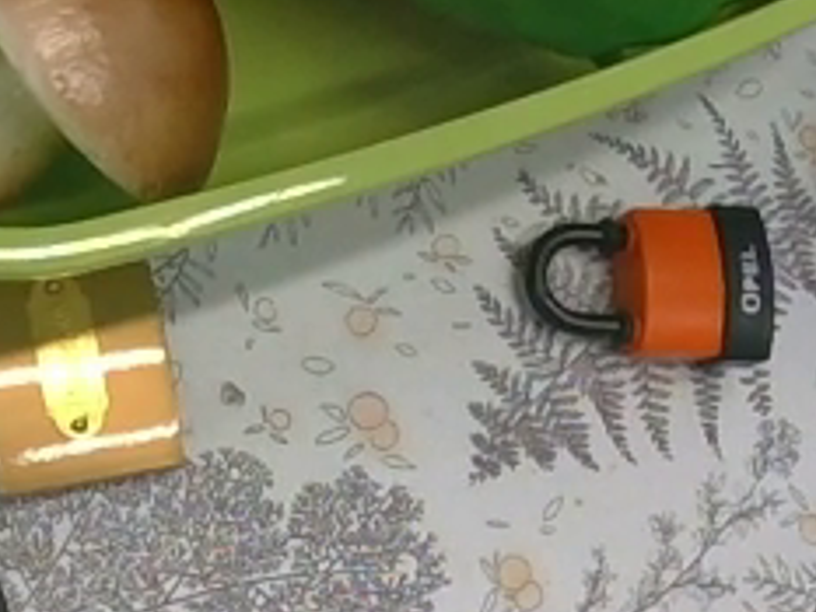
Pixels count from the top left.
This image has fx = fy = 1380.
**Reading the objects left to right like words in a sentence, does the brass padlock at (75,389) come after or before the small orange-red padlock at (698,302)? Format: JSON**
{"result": "before"}

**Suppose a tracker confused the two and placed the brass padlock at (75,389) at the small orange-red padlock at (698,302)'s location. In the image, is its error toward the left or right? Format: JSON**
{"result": "right"}

